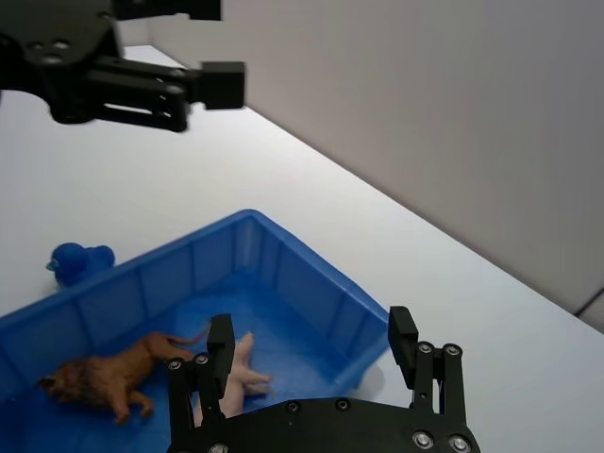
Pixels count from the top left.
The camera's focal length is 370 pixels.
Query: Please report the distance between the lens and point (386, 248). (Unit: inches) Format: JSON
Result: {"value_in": 17.7}
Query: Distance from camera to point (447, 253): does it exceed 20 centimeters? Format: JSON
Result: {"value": true}
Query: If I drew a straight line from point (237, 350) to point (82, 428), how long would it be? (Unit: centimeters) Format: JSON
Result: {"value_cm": 11.6}
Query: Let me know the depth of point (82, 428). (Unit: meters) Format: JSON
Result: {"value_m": 0.254}
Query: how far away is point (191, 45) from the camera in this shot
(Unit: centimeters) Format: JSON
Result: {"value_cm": 75.0}
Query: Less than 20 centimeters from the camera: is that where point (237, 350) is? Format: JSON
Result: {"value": false}
